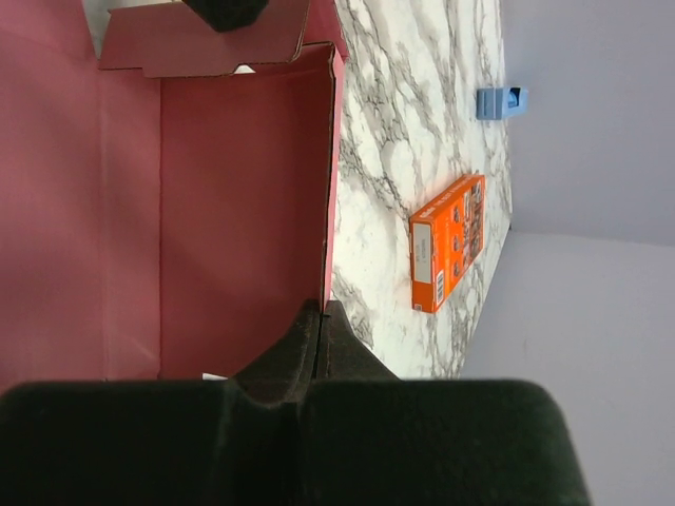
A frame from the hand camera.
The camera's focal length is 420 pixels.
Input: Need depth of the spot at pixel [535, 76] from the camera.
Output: 24.1 inches
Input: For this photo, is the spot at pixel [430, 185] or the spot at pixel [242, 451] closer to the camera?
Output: the spot at pixel [242, 451]
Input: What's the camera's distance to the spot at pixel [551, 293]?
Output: 28.0 inches
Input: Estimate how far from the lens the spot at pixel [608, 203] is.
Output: 27.6 inches
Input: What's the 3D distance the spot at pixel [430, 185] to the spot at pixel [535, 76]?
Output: 13.3 inches
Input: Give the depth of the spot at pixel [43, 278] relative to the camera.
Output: 5.2 inches
